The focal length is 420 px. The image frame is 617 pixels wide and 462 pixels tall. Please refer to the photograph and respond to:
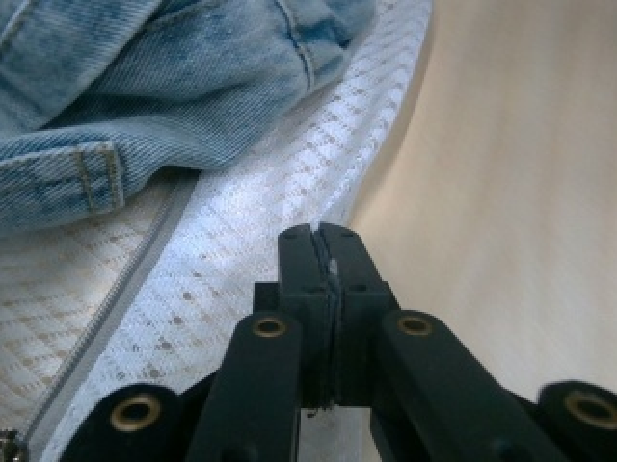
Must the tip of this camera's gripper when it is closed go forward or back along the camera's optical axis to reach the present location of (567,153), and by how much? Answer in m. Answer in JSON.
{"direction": "forward", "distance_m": 0.027}

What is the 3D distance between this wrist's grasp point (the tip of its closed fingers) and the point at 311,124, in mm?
38

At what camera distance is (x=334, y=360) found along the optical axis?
0.079m

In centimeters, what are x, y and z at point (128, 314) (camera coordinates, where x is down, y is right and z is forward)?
(2.0, -4.3, 9.8)

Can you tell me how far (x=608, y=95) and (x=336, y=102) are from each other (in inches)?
3.86

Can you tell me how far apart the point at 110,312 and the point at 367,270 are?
0.209 ft

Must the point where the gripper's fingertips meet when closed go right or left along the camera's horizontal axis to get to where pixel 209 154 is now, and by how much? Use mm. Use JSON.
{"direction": "left", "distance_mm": 30}

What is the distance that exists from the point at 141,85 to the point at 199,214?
0.039 m

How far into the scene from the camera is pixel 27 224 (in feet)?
0.309

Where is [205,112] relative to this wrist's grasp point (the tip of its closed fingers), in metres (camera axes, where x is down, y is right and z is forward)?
(-0.042, -0.032, 0.004)

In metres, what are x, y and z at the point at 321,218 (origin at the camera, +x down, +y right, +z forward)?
(-0.003, 0.003, 0.100)

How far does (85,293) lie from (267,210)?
0.050 m

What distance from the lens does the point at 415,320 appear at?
0.229 ft

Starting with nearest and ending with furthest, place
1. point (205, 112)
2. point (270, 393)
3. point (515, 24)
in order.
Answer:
point (270, 393), point (205, 112), point (515, 24)

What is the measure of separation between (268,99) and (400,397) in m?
0.090

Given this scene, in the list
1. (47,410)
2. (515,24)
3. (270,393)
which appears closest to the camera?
(270,393)

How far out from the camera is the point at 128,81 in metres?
0.112

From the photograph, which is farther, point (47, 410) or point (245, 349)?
point (47, 410)

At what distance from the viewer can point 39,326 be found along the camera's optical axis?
97mm

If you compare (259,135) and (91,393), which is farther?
(259,135)

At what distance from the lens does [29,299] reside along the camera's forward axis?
9.9cm

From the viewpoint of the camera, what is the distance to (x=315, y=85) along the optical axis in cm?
12.3

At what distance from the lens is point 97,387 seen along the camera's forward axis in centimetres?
9.3

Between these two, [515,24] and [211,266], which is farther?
[515,24]

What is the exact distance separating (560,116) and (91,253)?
153 millimetres

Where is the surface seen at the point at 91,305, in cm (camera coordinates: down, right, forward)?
(1.8, -5.4, 10.0)

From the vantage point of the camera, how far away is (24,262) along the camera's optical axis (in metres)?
0.102
